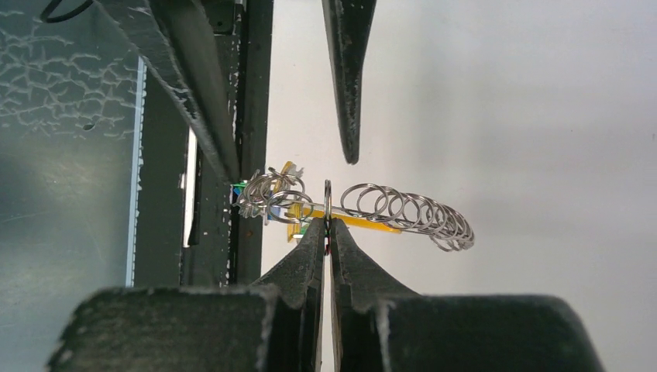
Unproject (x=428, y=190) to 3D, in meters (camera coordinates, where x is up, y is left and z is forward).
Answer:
(-0.005, -0.127, 0.438)

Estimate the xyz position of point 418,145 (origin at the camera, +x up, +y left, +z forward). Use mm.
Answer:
(54, -115, 439)

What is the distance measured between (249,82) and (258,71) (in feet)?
0.063

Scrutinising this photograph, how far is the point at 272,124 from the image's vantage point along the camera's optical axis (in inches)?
17.08

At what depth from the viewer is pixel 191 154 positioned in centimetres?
42.5

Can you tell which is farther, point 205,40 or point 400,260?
point 400,260

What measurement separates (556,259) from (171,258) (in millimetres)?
504

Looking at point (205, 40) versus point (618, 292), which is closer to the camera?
point (205, 40)

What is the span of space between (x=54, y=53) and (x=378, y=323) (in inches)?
22.11

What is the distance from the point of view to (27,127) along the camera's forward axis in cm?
41.9

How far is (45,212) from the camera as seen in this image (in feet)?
1.367

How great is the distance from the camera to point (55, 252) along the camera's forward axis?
41.6cm

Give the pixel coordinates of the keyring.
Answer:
[404, 210]

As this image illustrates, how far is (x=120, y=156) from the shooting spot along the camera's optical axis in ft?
1.383

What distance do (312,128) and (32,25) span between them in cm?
38.0

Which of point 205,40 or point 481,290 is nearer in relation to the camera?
point 205,40

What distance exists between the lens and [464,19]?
0.448 metres

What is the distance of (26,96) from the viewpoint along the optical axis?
0.420 m
